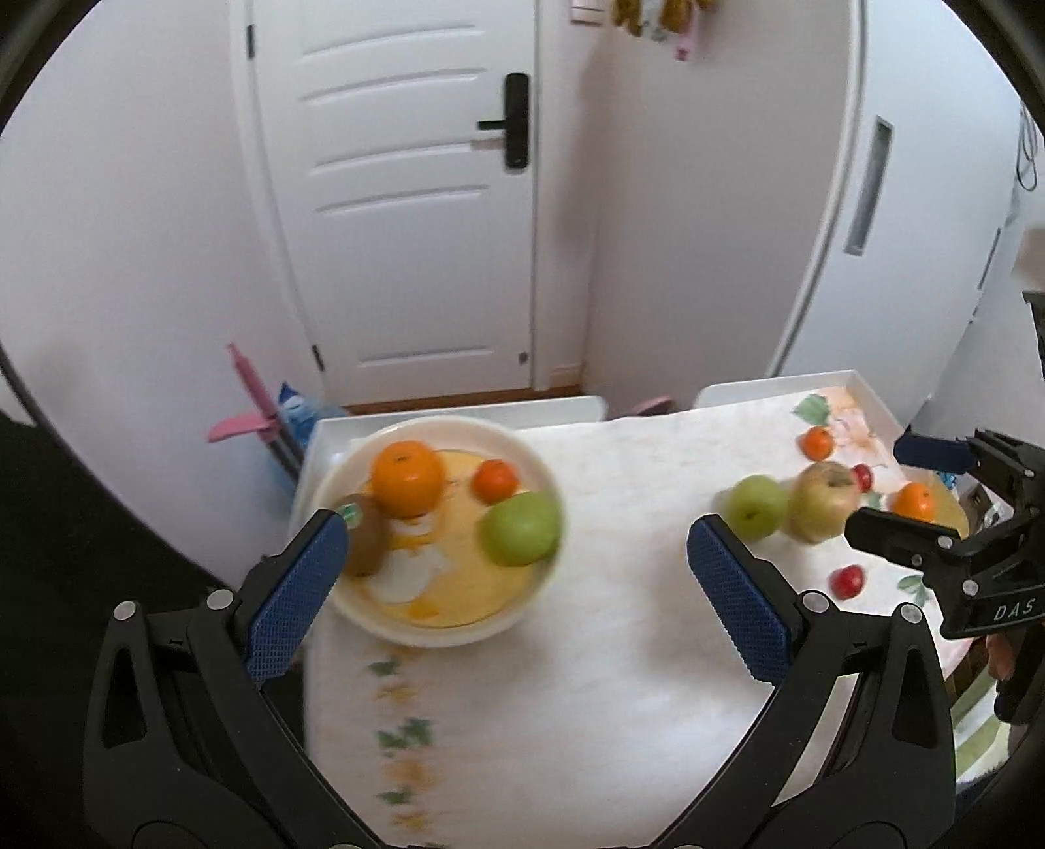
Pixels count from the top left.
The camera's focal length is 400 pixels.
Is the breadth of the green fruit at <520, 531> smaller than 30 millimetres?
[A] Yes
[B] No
[B]
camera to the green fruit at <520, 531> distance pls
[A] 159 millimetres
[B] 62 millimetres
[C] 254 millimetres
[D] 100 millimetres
[C]
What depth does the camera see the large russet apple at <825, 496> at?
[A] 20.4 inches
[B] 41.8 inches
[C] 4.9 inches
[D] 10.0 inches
[D]
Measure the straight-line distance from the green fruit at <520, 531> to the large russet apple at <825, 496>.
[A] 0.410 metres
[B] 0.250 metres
[B]
